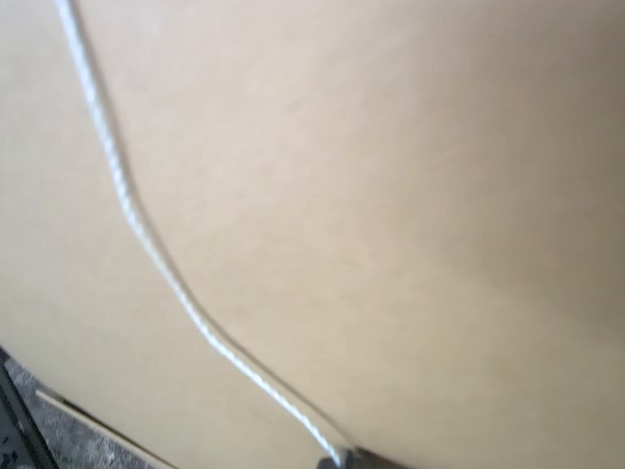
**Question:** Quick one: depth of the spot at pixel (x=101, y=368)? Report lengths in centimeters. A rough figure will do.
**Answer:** 14

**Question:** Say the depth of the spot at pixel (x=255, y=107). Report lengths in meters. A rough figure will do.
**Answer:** 0.05

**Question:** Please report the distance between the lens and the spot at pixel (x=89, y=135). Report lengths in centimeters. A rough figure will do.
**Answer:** 7

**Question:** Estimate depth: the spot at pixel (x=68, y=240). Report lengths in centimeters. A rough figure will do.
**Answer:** 10

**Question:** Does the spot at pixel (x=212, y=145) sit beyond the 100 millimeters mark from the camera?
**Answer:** No.

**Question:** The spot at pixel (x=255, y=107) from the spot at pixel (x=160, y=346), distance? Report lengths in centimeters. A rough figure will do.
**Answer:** 9

